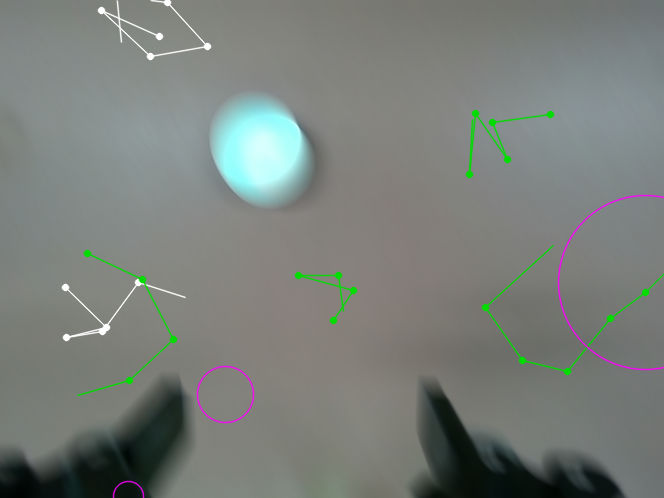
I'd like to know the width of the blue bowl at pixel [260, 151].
Just about 12.3 cm.
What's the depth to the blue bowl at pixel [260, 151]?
Its depth is about 55.4 cm.
